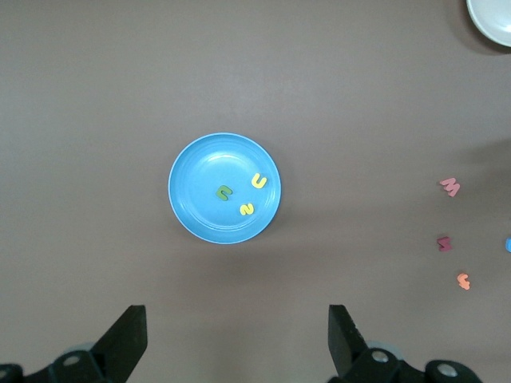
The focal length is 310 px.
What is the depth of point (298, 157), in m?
0.557
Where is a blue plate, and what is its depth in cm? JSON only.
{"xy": [224, 203], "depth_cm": 56.5}
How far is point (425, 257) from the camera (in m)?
0.585
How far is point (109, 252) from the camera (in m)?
0.587
